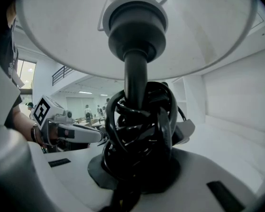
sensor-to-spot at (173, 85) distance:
83 centimeters.
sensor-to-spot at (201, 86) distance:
53 centimeters.
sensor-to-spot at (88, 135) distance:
15 centimeters.
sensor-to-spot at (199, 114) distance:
56 centimeters.
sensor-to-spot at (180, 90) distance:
82 centimeters.
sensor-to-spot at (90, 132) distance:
15 centimeters.
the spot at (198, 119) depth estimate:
57 centimeters.
